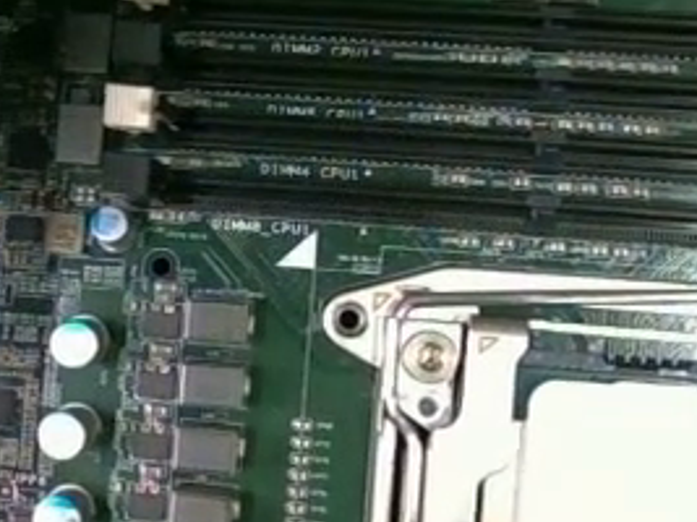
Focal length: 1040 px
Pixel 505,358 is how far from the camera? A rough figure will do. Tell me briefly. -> Approximately 0.17 m.
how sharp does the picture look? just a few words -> fairly soft and blurry
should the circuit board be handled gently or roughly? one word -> gently
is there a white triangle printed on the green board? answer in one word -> yes
